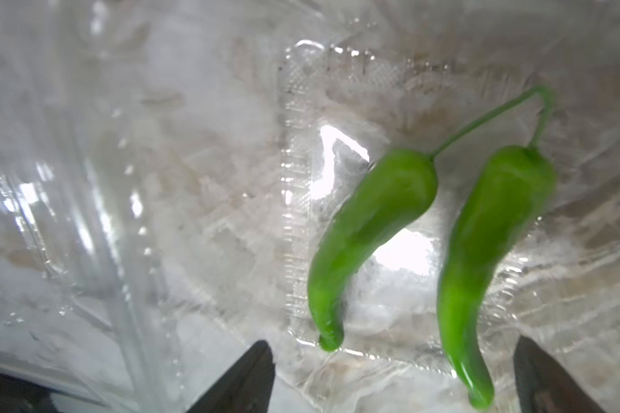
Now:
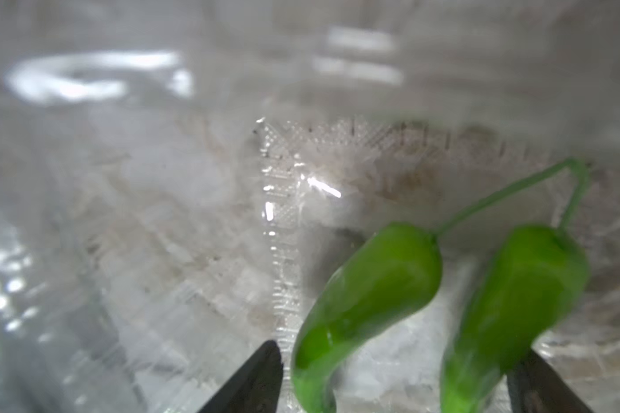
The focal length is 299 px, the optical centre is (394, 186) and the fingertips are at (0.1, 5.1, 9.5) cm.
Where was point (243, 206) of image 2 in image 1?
[279, 143]
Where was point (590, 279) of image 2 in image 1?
[568, 204]
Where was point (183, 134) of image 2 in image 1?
[232, 78]
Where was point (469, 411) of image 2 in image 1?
[464, 305]
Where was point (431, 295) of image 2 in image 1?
[428, 204]
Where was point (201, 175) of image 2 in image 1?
[245, 114]
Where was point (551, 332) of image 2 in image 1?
[537, 255]
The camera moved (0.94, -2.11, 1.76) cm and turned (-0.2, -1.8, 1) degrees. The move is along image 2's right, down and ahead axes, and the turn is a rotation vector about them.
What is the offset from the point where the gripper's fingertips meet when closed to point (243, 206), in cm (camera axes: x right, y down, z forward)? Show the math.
Same point in image 1: (279, 143)
Lens distortion: small, but non-square pixels can throw off triangulation
Depth ≈ 9.9 cm
Right of the camera = (x − centre x) × depth ÷ focal length = (243 − 394) × 9.9 ÷ 299 = -5.0 cm
Down from the camera = (y − centre y) × depth ÷ focal length = (206 − 186) × 9.9 ÷ 299 = 0.7 cm
From the fingertips = (right, down, depth) − fingertips = (-5.0, 0.7, 9.9) − (0.1, 5.1, 9.5) = (-5.1, -4.4, 0.4) cm
Between the fingers? no
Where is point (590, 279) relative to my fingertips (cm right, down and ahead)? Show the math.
Same point in image 1: (568, 204)
Lens distortion: small
With the camera's turn undone = (568, 204) rotated by (0.2, 1.8, -1) degrees = (581, 200)
Disparity in y = 200 − 279 = -79 px
Pixels from centre = 200 − 186 = 14 px
Depth = (focal length × move down − pixels from centre × move ahead) ÷ disparity = (299 × (-2.11) − 14 × 1.76) ÷ (-79) = (-630.89 − 24.64) ÷ (-79) = -655.53 ÷ (-79) = 8.3 cm
Right of the camera ≈ 5.4 cm
Down from the camera ≈ 2.4 cm
From the fingertips = (right, down, depth) − fingertips = (5.4, 2.4, 8.3) − (0.1, 5.1, 9.5) = (5.3, -2.7, -1.2) cm
Between the fingers? no
